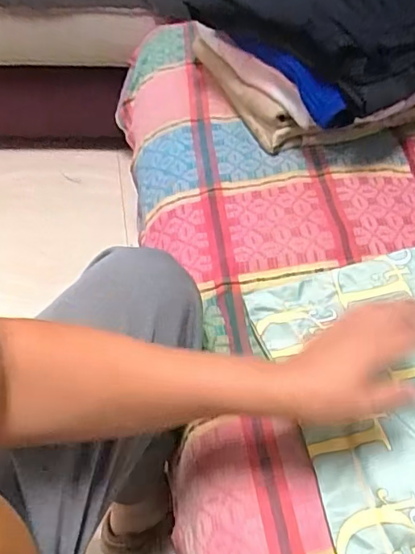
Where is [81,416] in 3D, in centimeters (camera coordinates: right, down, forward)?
(-9.4, 10.6, 38.1)

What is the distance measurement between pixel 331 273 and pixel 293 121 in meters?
0.25

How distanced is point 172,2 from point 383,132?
550mm

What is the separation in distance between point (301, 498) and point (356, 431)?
0.08 m

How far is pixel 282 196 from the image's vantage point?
2.327 feet

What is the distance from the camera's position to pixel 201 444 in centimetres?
52.2

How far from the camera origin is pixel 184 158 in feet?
2.58

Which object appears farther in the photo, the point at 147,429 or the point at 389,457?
the point at 389,457

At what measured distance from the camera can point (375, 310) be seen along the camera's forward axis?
421mm

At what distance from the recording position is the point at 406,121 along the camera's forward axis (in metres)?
0.80

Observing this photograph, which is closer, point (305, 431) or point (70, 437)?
point (70, 437)

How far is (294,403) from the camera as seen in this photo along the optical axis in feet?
1.25

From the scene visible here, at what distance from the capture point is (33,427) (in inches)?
14.97

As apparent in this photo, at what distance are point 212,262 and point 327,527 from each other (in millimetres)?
342

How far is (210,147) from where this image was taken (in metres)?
0.79

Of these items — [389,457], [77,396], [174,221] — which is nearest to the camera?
[77,396]

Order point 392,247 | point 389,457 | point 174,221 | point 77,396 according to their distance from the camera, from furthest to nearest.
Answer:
point 174,221
point 392,247
point 389,457
point 77,396

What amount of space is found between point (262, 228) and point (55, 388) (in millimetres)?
384

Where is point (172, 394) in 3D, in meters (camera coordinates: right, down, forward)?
(-0.027, 0.090, 0.379)

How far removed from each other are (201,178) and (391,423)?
45.5cm

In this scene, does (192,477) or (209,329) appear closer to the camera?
(192,477)

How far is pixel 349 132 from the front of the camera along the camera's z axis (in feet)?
2.58

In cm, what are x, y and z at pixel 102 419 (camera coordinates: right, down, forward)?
(-7.9, 10.9, 38.4)
